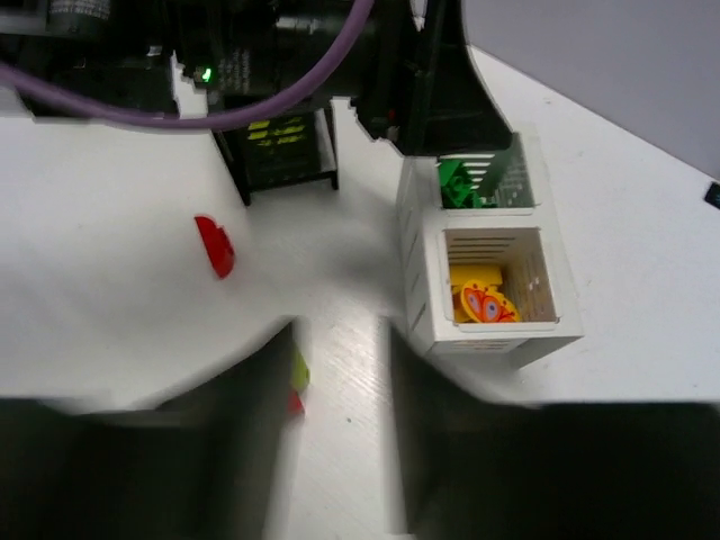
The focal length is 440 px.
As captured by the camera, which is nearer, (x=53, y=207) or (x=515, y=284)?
(x=515, y=284)

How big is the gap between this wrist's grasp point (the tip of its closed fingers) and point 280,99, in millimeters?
156

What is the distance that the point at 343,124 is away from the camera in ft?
1.750

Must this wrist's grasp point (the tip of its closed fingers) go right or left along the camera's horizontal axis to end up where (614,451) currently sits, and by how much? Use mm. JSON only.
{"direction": "right", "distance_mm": 25}

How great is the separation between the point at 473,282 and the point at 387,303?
106mm

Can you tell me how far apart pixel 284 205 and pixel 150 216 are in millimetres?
148

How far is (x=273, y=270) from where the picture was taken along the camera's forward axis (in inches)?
18.15

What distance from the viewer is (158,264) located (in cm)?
46.2

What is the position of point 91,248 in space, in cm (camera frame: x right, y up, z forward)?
(-28.8, 3.1, 46.9)

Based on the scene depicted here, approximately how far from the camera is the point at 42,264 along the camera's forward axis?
1.512 ft

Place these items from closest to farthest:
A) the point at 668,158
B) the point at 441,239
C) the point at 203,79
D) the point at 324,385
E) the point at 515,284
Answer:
1. the point at 203,79
2. the point at 441,239
3. the point at 515,284
4. the point at 324,385
5. the point at 668,158

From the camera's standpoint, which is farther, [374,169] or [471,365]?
[374,169]

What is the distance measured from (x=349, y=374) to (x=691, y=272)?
1.247 feet

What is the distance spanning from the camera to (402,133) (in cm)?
26.3

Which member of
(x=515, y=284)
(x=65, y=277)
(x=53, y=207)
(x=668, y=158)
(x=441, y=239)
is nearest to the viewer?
(x=441, y=239)

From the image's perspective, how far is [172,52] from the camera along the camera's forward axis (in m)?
0.230

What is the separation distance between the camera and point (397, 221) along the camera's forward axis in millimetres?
485

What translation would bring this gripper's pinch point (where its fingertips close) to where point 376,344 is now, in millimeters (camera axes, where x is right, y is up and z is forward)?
(22, -50, 283)

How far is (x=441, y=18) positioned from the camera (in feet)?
0.739

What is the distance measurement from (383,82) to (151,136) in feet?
1.253

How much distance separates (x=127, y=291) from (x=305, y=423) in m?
0.228

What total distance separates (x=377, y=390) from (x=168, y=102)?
29.6cm

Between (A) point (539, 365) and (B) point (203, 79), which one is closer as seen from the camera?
(B) point (203, 79)

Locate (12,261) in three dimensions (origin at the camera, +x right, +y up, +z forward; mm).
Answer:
(-368, 16, 462)

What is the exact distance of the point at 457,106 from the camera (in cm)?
27.2

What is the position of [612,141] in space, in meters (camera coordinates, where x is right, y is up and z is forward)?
(0.306, 0.164, 0.530)

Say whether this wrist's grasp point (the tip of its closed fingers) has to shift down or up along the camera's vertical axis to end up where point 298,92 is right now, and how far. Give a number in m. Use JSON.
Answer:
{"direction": "up", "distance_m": 0.117}
